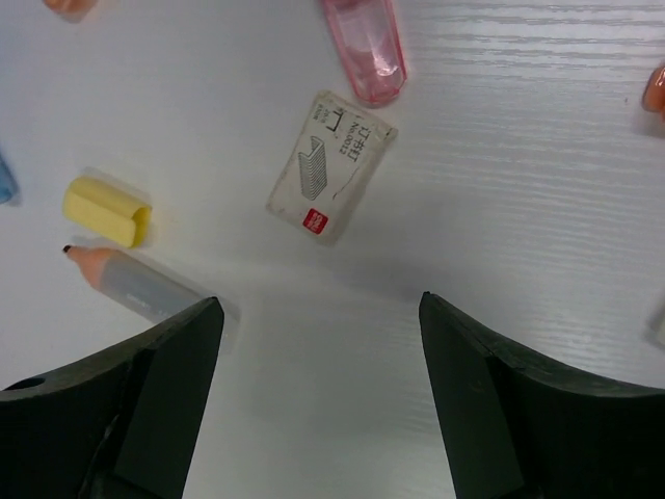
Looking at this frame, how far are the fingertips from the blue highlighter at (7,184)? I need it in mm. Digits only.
194
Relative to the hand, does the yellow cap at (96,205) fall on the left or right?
left
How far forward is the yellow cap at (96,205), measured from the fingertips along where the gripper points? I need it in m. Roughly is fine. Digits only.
0.06
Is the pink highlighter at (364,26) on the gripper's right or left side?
right
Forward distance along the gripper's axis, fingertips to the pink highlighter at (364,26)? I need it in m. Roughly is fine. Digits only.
0.08
